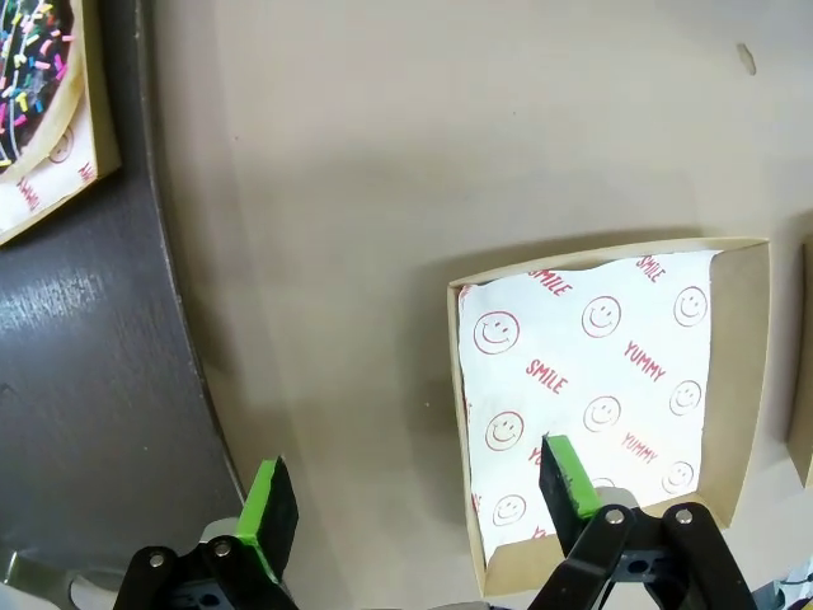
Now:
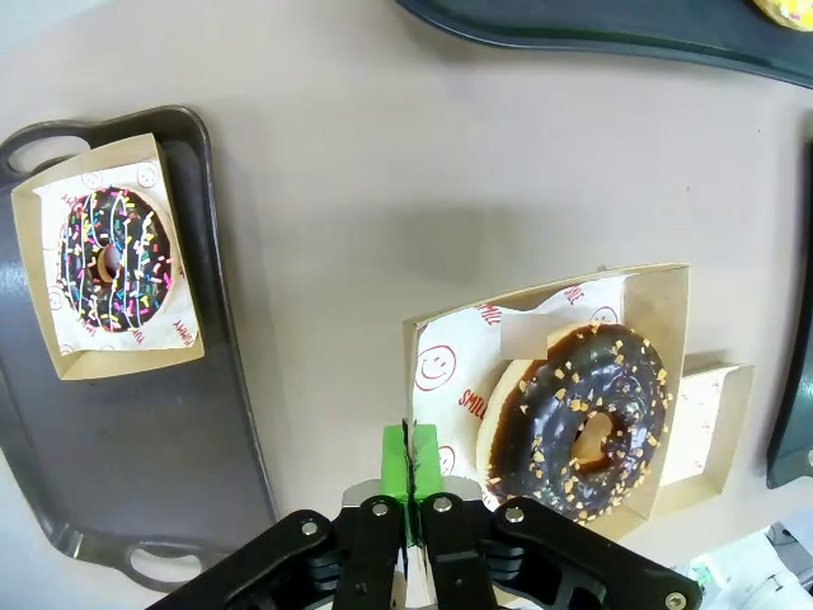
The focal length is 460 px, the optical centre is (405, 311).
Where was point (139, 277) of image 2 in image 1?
[19, 64]
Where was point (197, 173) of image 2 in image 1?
out of view
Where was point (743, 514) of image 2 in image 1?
out of view
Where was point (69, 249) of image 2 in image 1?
out of view
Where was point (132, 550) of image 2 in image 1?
[73, 577]
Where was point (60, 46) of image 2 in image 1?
out of view
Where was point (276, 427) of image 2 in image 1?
[243, 349]
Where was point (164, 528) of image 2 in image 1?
[101, 543]
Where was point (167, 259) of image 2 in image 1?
[64, 36]
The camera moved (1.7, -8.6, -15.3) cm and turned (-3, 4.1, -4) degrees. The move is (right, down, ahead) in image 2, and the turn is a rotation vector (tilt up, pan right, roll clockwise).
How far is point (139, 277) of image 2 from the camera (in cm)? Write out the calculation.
Same point in image 1: (19, 64)
Lens distortion: too large to triangulate
Estimated depth ≈ 24.4 cm
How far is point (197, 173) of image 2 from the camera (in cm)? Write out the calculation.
Same point in image 1: out of view, so can't triangulate
Estimated depth ≈ 27.3 cm
